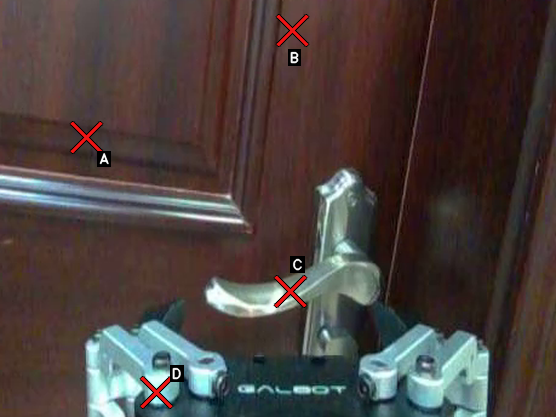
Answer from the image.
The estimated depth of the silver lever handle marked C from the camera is 0.249 meters.
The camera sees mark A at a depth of 0.247 meters.
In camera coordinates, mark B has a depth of 0.263 meters.
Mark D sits 0.117 meters from the camera.
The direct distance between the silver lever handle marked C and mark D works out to 0.138 meters.
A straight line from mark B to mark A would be 0.145 meters long.
